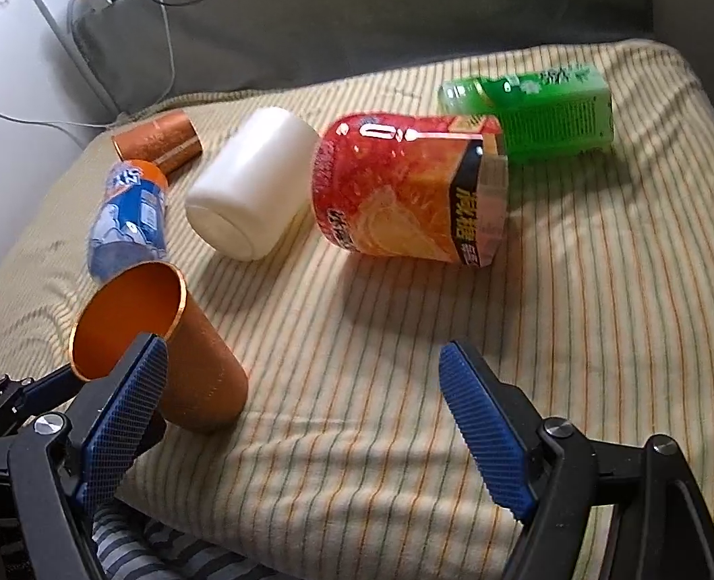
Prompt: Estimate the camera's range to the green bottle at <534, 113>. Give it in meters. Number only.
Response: 0.230

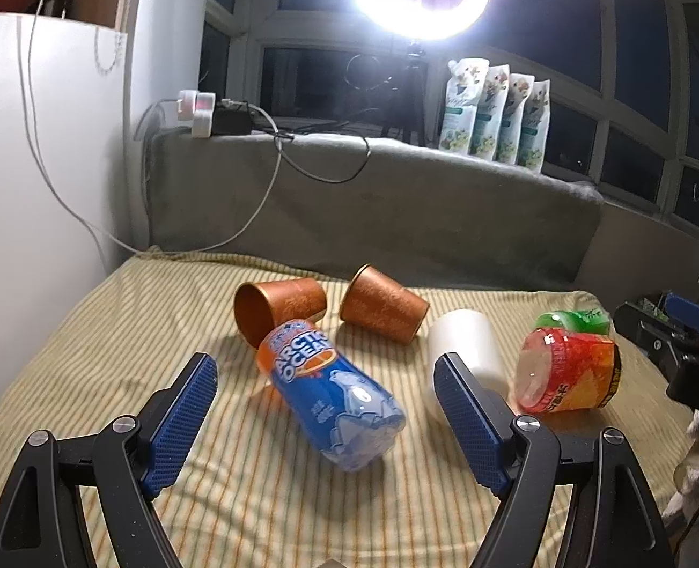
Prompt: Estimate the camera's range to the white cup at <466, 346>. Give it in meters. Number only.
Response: 0.266

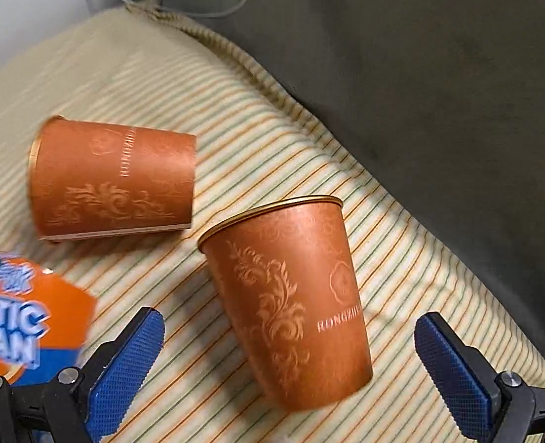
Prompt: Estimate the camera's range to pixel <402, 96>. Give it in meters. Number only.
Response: 0.205

